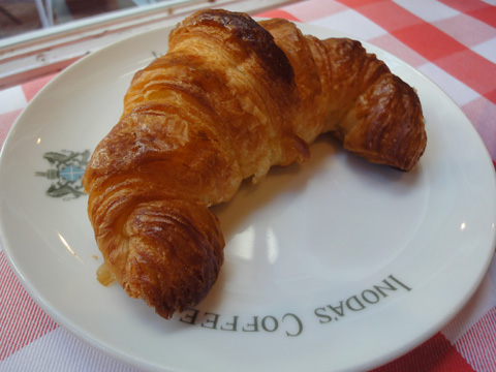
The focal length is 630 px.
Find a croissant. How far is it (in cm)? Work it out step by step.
Pixel: (229, 141)
Edge pixels: (96, 234), (363, 48)
Apparent span = sqrt((363 - 96)^2 + (234 - 48)^2) = 325 px
True span: about 11.5 cm
Depth = focal length * true span / apparent span = 630 * 11.5 / 325 = 22.3 cm
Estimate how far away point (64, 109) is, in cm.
25.8
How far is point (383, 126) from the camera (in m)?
0.247
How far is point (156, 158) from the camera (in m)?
0.208
